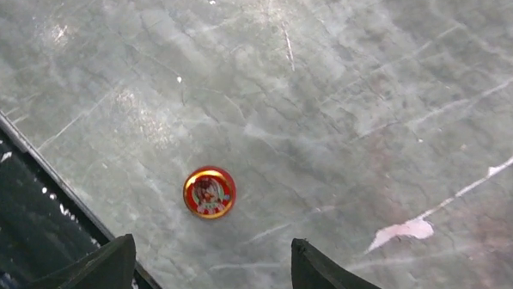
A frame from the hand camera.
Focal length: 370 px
What's the minimum gripper opening that fits around the small red disc near column 210, row 193 (cm)?
2.6 cm
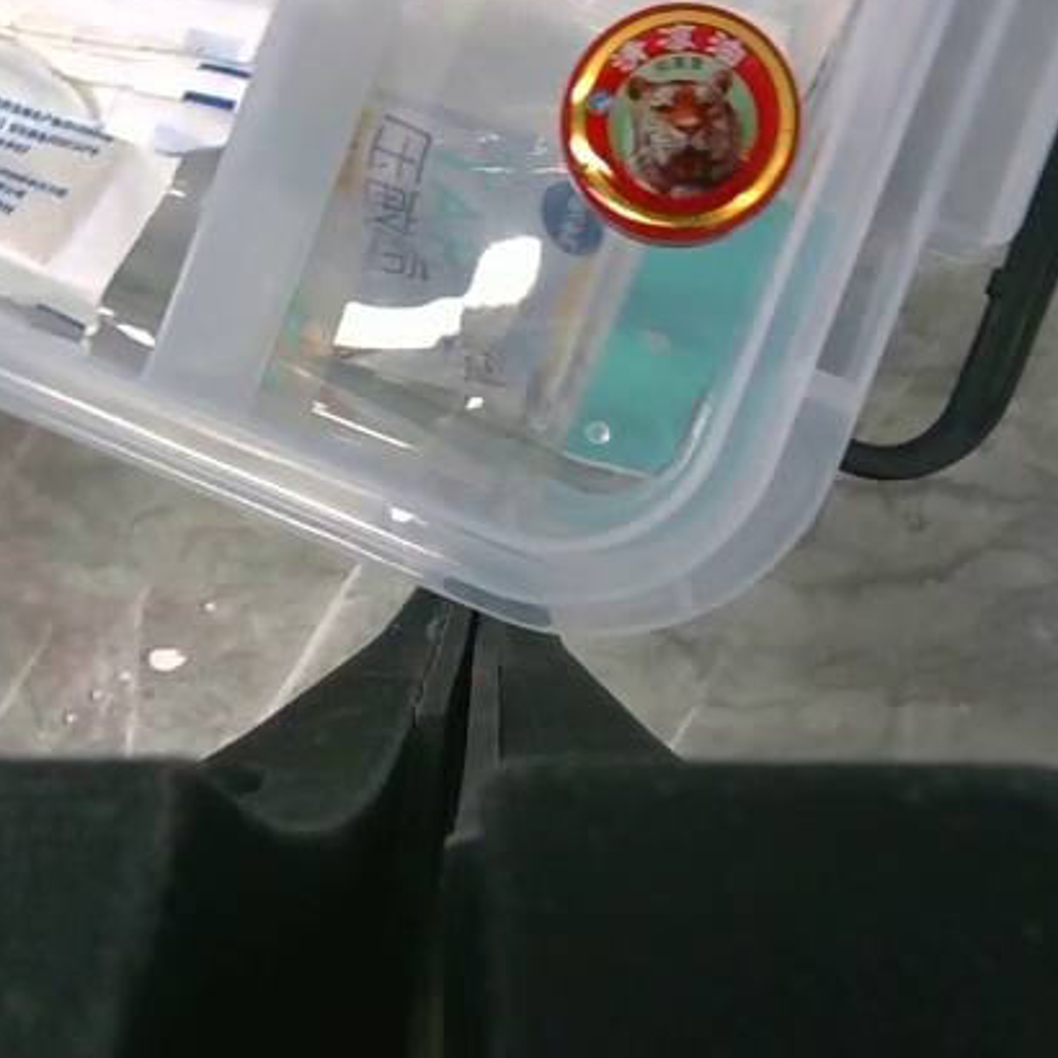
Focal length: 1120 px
What's the minimum gripper opening that fits around the round red tin near column 679, row 89 (cm)?
2.4 cm
